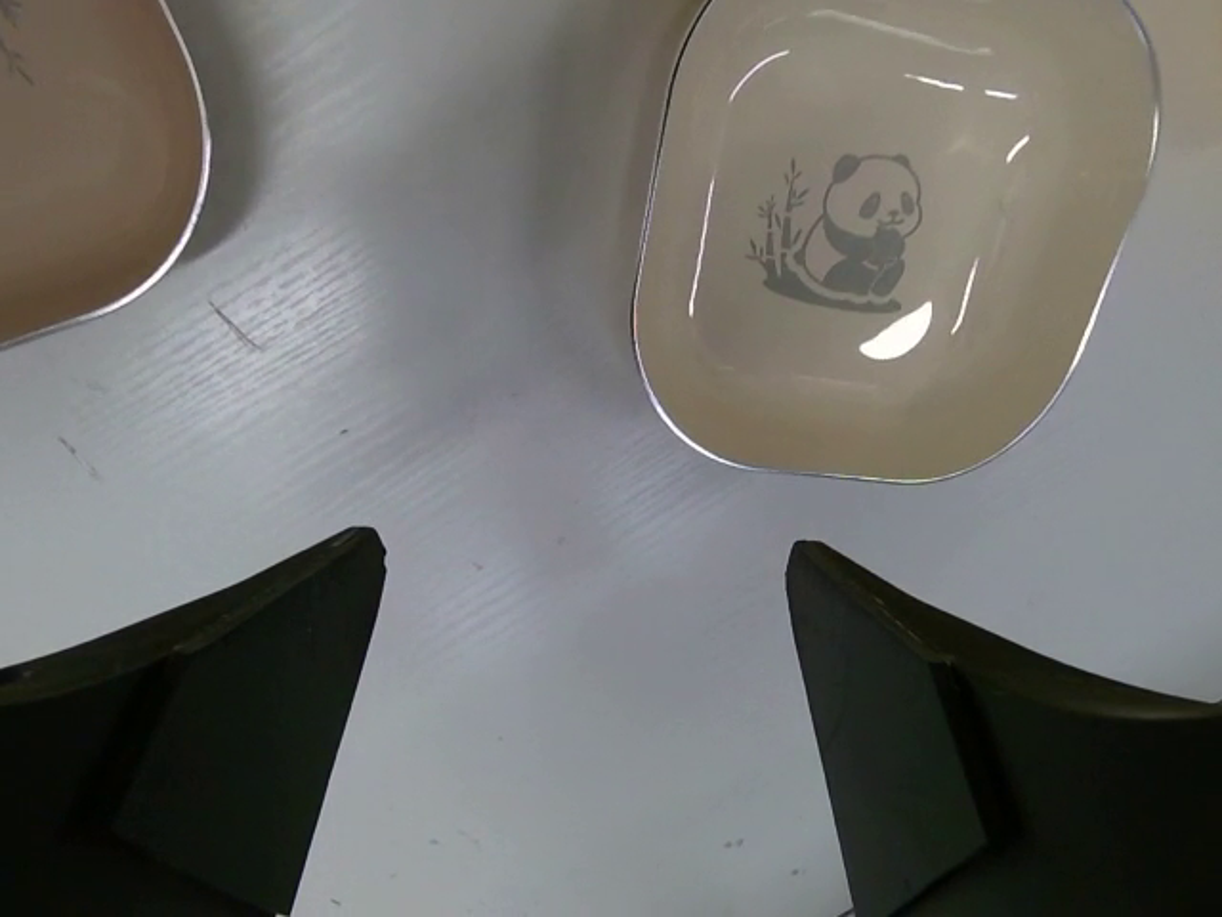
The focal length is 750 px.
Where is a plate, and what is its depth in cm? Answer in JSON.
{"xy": [898, 191], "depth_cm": 23.6}
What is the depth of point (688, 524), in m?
0.269
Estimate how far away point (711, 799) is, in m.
0.325
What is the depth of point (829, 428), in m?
0.251
